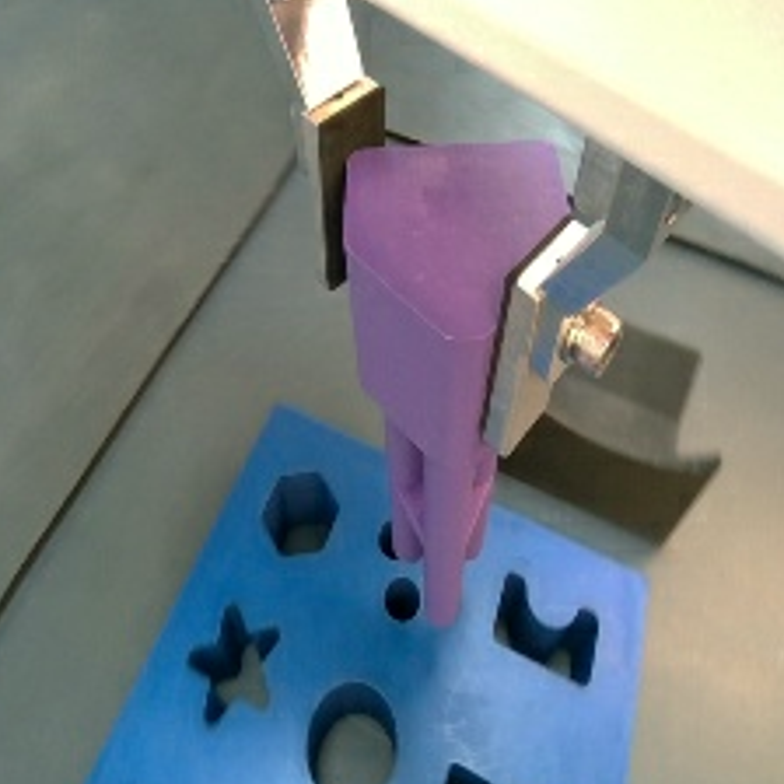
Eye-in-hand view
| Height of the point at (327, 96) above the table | 24.0 cm |
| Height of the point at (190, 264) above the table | 2.0 cm |
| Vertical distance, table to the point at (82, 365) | 4.0 cm |
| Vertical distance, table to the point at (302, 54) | 24.9 cm |
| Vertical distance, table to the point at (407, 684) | 4.9 cm |
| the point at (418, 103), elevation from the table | 2.5 cm |
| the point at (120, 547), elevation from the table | 0.0 cm |
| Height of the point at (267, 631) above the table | 4.6 cm |
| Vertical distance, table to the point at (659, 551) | 0.0 cm |
